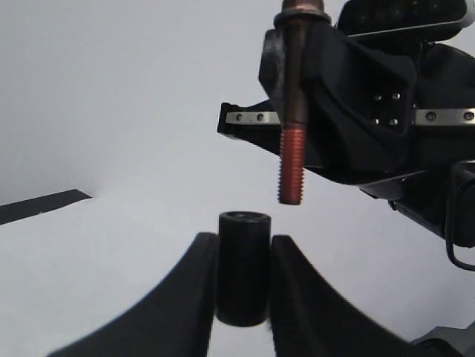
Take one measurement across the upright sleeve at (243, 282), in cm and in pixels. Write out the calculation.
Physical span ~ 3.4 cm
Edges: (242, 326), (245, 212)
Span in the image = sqrt((245 - 242)**2 + (326 - 212)**2) = 114 px
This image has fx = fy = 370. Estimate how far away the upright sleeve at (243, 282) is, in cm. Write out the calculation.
Depth = focal length * physical span / span in the image = 370 * 3.4 / 114 = 11.0 cm
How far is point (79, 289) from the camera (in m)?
0.53
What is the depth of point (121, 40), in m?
0.78
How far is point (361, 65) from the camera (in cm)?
15.5
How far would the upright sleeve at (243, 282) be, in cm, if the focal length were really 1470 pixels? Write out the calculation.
Depth = focal length * physical span / span in the image = 1470 * 3.4 / 114 = 43.8 cm
